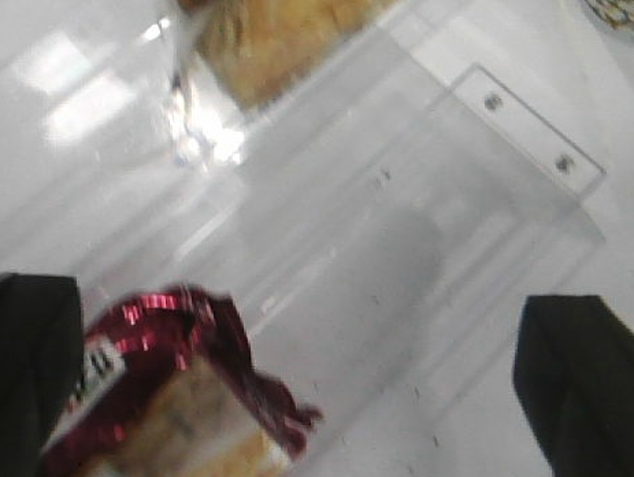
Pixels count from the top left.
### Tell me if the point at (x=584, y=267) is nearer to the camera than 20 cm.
Nope

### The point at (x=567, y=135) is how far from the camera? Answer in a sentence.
It's about 35.0 cm away.

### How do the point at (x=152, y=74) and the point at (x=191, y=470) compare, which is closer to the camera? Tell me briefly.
the point at (x=191, y=470)

